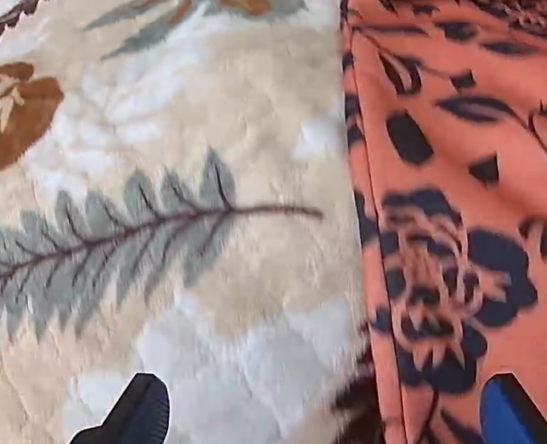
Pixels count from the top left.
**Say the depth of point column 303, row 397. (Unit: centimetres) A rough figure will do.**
~15 cm

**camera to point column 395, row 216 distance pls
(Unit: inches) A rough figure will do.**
~6 in

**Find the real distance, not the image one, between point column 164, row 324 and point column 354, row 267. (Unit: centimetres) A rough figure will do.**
~7 cm

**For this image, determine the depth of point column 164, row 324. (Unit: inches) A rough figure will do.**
~7 in

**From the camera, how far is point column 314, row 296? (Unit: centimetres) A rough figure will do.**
~17 cm

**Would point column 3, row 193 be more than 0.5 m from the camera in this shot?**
no

